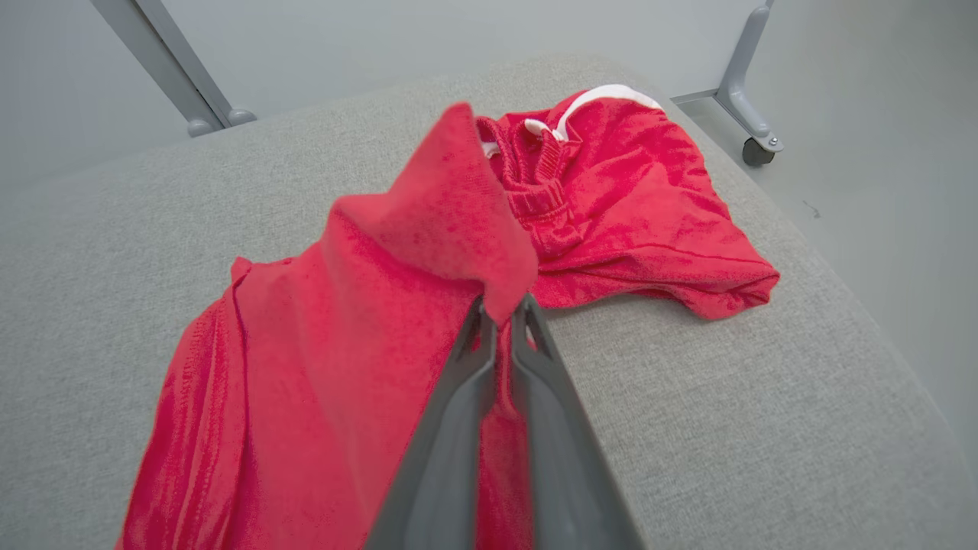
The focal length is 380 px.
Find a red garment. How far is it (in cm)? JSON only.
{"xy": [613, 230], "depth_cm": 20.4}
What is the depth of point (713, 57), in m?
0.767
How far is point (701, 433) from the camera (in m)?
0.182
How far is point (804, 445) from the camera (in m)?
0.177
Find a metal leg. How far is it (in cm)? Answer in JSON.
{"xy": [731, 94], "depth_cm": 84.2}
